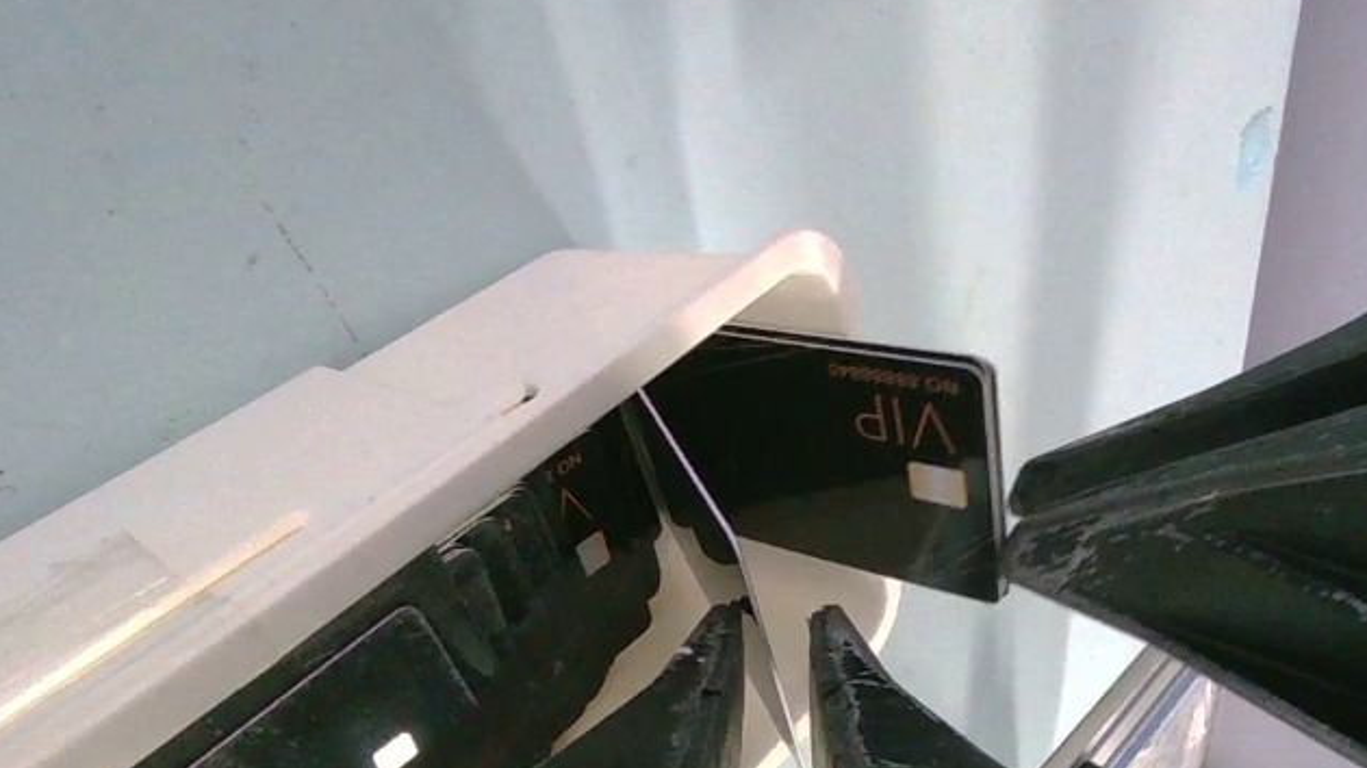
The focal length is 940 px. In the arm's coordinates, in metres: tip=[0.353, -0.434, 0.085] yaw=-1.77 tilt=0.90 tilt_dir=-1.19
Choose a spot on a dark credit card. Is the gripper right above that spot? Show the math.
Dark credit card: pixel (836, 430)
Where the gripper would land: (584, 532)
Error right in the image: about 0.027 m
Error up in the image: about 0.024 m
Image right, in the arm's axes = (cos(yaw), sin(yaw)) = (cos(-1.77), sin(-1.77)) = (-0.198, -0.980)
Image up, in the arm's axes = (-sin(yaw), cos(yaw)) = (0.980, -0.198)
Move = error right * image right + error up * image up = 0.027 * (-0.198, -0.980) + 0.024 * (0.980, -0.198) = (0.018, -0.031) m
Goal = tip + move = (0.353, -0.434) + (0.018, -0.031) = (0.371, -0.465) m
Length of the move = sqrt(0.018^2 + (-0.031)^2) = 0.036 m
Lined up (within 0.02 m)? 0.036 >= 0.02, so no
